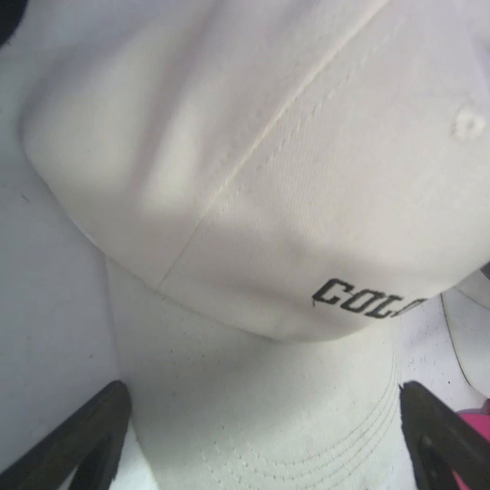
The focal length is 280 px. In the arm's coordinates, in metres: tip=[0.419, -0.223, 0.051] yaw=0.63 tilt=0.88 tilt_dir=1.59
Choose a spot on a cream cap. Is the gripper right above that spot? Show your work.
Cream cap: at (263, 170)
Where the gripper would land: (228, 379)
Offset right in the picture ≈ -0.022 m (measured in the arm's xy plane; from this camera angle, the point appears right of the landing spot)
Offset up in the picture ≈ 0.062 m
Picture right, in the arm's axes = (cos(yaw), sin(yaw)) = (cos(0.63), sin(0.63)) = (0.808, 0.589)
Picture up, in the arm's axes = (-sin(yaw), cos(yaw)) = (-0.589, 0.808)
Move = offset right × picture right + offset up × picture up = -0.022 × (0.808, 0.589) + 0.062 × (-0.589, 0.808) = (-0.054, 0.037) m
Target = tip + move = (0.419, -0.223) + (-0.054, 0.037) = (0.365, -0.186) m
Length of the move = √((-0.054)² + 0.037²) = 0.065 m
Lined up (within 0.02 m)? 0.065 ≥ 0.02, so no
